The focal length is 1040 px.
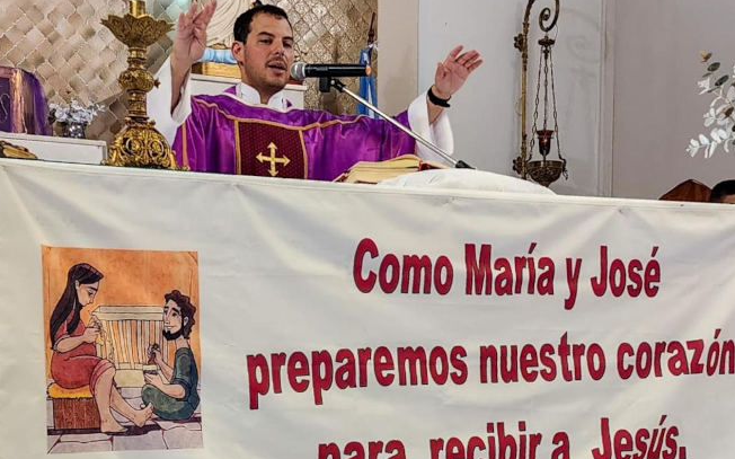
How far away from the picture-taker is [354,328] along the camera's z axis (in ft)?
7.68

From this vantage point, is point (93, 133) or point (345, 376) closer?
point (345, 376)

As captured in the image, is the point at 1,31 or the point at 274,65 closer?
the point at 274,65

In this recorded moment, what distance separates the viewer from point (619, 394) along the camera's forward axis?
2657 millimetres

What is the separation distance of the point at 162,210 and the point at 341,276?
44cm

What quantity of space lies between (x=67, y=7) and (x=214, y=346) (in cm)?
439

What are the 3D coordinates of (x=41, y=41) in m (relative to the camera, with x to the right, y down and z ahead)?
(-1.88, -1.09, 5.94)

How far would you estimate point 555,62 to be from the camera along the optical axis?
5.78 m

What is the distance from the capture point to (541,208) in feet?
8.40

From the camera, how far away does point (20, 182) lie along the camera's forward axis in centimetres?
202

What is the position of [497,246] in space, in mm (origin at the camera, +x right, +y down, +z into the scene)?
(315, 41, 2514)

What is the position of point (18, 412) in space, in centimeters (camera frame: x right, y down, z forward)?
(-67, 35, 198)

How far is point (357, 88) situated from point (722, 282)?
380cm

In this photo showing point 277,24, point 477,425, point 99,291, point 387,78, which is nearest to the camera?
point 99,291

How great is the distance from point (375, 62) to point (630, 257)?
3975 mm

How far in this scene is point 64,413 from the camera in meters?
2.02

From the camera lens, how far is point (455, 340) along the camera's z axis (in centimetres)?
245

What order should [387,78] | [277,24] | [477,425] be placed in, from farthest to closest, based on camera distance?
[387,78], [277,24], [477,425]

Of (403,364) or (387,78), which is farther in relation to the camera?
(387,78)

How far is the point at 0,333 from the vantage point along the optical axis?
1.98m

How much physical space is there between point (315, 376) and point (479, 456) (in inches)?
18.6

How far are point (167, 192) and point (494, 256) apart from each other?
2.70 ft

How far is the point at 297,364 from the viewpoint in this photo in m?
2.27
